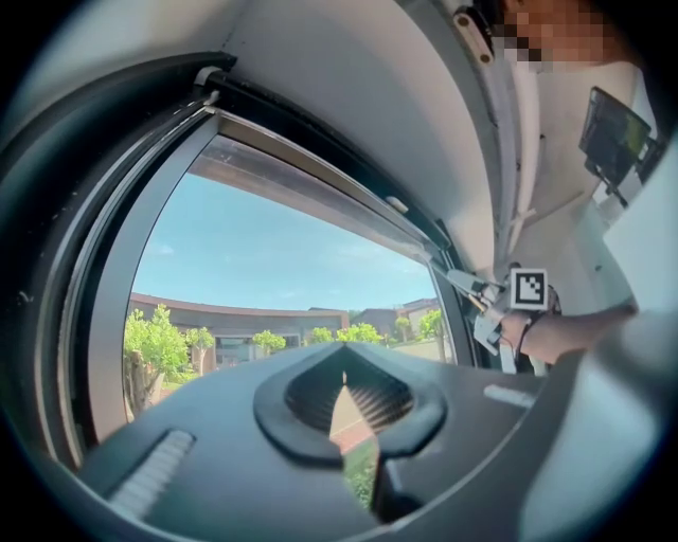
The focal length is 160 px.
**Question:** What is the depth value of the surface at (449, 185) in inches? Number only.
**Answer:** 17.6

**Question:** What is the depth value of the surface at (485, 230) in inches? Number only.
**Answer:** 28.5

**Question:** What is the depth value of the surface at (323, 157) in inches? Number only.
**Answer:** 8.0

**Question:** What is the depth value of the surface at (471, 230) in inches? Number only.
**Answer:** 28.0

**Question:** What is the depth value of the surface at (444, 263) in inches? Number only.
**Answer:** 22.5

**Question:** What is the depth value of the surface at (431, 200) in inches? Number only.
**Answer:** 20.1

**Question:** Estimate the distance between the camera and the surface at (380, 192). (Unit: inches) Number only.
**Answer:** 11.3

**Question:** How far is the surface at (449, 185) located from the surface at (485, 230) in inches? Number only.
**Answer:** 21.9

